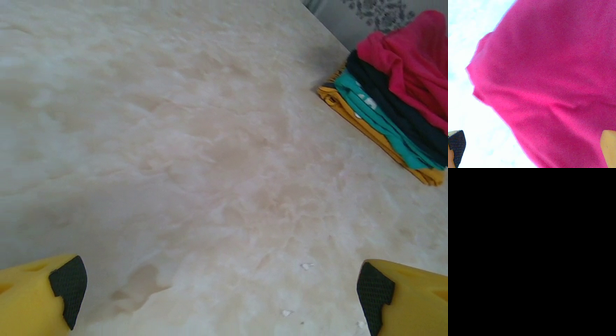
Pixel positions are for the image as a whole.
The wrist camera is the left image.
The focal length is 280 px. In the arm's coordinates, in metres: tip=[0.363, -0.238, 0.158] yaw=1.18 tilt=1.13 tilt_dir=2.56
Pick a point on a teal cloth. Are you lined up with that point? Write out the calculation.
Teal cloth: pixel (378, 115)
Spot straight below the gripper: (150, 323)
Error right in the picture ~ 0.295 m
Error up in the picture ~ 0.288 m
Picture right, in the arm's axes = (cos(yaw), sin(yaw)) = (cos(1.18), sin(1.18)) = (0.381, 0.925)
Picture up, in the arm's axes = (-sin(yaw), cos(yaw)) = (-0.925, 0.381)
Move = error right * picture right + error up * picture up = 0.295 * (0.381, 0.925) + 0.288 * (-0.925, 0.381) = (-0.154, 0.383) m
Target = tip + move = (0.363, -0.238) + (-0.154, 0.383) = (0.209, 0.145) m
Distance to move = sqrt((-0.154)**2 + 0.383**2) = 0.413 m
Lined up (within 0.02 m)? 0.413 >= 0.02, so no
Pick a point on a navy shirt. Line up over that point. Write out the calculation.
Navy shirt: pixel (399, 105)
Spot straight below the gripper: (150, 323)
Error right in the picture ~ 0.302 m
Error up in the picture ~ 0.285 m
Picture right, in the arm's axes = (cos(yaw), sin(yaw)) = (cos(1.18), sin(1.18)) = (0.381, 0.925)
Picture up, in the arm's axes = (-sin(yaw), cos(yaw)) = (-0.925, 0.381)
Move = error right * picture right + error up * picture up = 0.302 * (0.381, 0.925) + 0.285 * (-0.925, 0.381) = (-0.149, 0.388) m
Target = tip + move = (0.363, -0.238) + (-0.149, 0.388) = (0.214, 0.150) m
Distance to move = sqrt((-0.149)**2 + 0.388**2) = 0.416 m
Lined up to begin with (within 0.02 m)? 0.416 >= 0.02, so no
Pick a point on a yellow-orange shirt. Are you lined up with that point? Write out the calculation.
Yellow-orange shirt: pixel (378, 138)
Spot straight below the gripper: (150, 323)
Error right in the picture ~ 0.308 m
Error up in the picture ~ 0.265 m
Picture right, in the arm's axes = (cos(yaw), sin(yaw)) = (cos(1.18), sin(1.18)) = (0.381, 0.925)
Picture up, in the arm's axes = (-sin(yaw), cos(yaw)) = (-0.925, 0.381)
Move = error right * picture right + error up * picture up = 0.308 * (0.381, 0.925) + 0.265 * (-0.925, 0.381) = (-0.128, 0.386) m
Target = tip + move = (0.363, -0.238) + (-0.128, 0.386) = (0.235, 0.148) m
Distance to move = sqrt((-0.128)**2 + 0.386**2) = 0.407 m
Lined up (within 0.02 m)? 0.407 >= 0.02, so no
